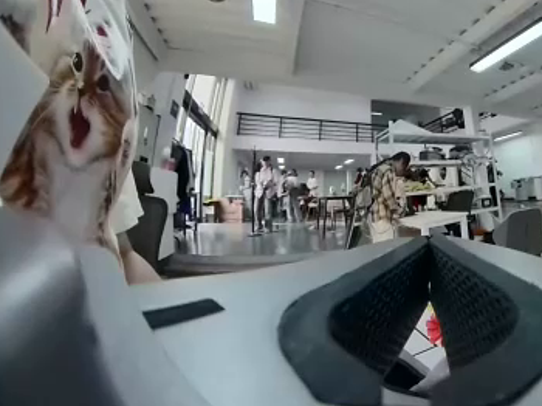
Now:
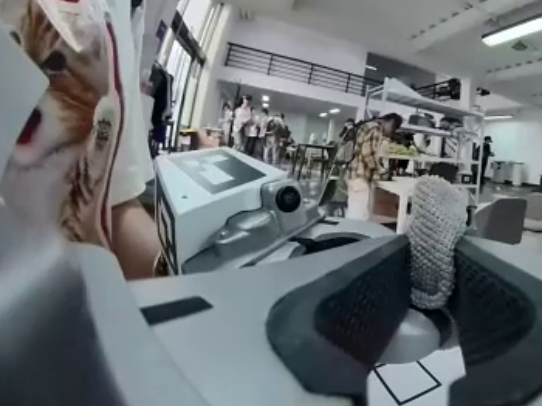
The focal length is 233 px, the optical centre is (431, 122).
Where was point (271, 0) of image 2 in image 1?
[272, 69]
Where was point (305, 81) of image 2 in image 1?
[316, 137]
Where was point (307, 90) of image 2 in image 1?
[319, 146]
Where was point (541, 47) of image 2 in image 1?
[527, 62]
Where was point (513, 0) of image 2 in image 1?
[489, 26]
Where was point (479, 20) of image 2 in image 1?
[464, 51]
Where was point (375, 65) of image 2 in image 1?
[380, 111]
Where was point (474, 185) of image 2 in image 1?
[495, 207]
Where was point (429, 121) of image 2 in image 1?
[438, 154]
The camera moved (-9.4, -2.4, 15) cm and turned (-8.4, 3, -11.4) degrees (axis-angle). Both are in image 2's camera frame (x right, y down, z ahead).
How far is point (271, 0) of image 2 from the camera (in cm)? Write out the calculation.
In image 1: (272, 69)
Lens distortion: too large to triangulate
Depth ≈ 258.0 cm
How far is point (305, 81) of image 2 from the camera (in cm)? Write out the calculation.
In image 1: (316, 137)
Lens distortion: too large to triangulate
Depth ≈ 443.8 cm
